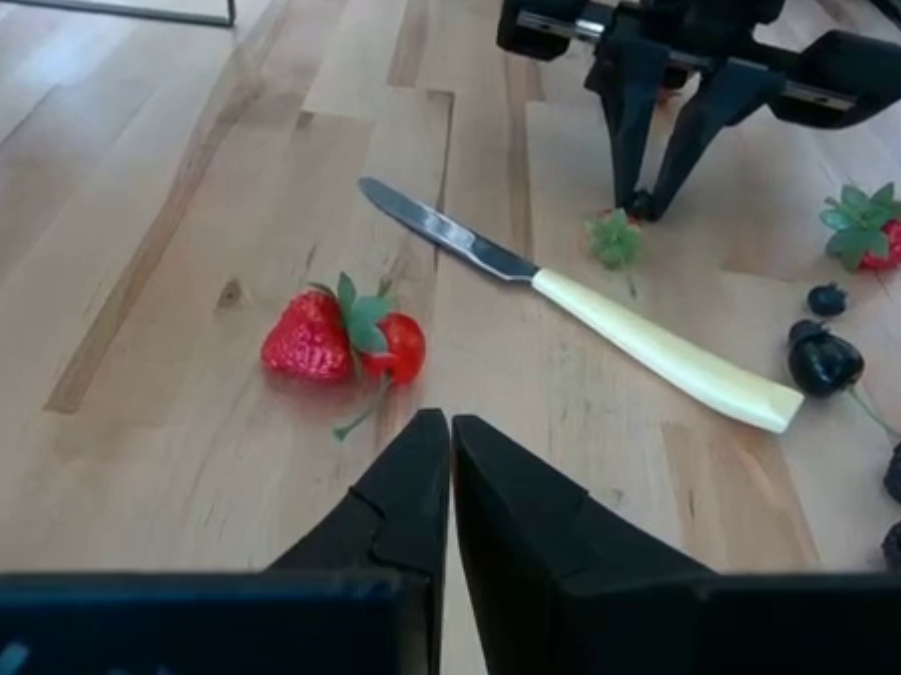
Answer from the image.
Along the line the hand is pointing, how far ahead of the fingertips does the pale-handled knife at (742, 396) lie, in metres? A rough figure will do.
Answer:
approximately 0.11 m
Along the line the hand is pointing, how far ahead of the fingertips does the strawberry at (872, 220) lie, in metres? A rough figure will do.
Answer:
approximately 0.20 m
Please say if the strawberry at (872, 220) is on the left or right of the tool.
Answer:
right
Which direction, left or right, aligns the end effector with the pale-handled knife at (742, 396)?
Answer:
right
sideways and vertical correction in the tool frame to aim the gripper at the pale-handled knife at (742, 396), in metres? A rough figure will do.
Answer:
0.12 m to the right and 0.05 m down
